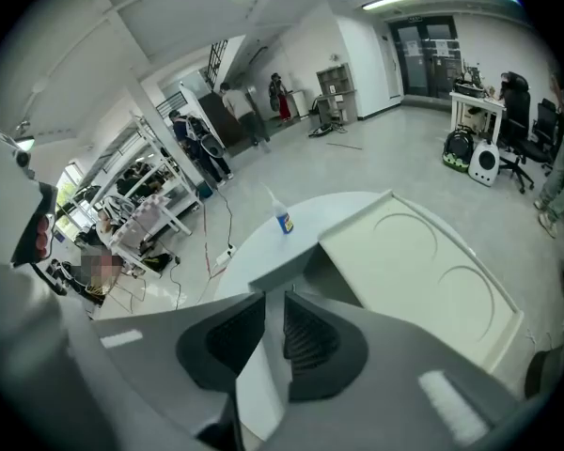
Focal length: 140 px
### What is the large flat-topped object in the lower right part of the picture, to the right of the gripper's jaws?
A pale tray or box

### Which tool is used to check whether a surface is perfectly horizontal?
A spirit level

### For my depth test, please say which of pixel (218, 131) and the bottle located at (282, 219) is the farther object.
pixel (218, 131)

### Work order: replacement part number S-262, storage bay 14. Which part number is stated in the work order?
The part number stated is S-262.

### I need the depth offset of pixel (258, 105) relative to pixel (209, 300), please. (Unit: feet) Round it. Digits only.
8

### depth from camera for pixel (293, 182)
(Unit: feet) Round it. Digits only.
6

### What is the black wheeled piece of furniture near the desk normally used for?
Sitting on

### If you measured straight from pixel (293, 182) to the bottle located at (282, 219) with a ruler, what would you get? (Unit: feet) Round it. Digits only.
5

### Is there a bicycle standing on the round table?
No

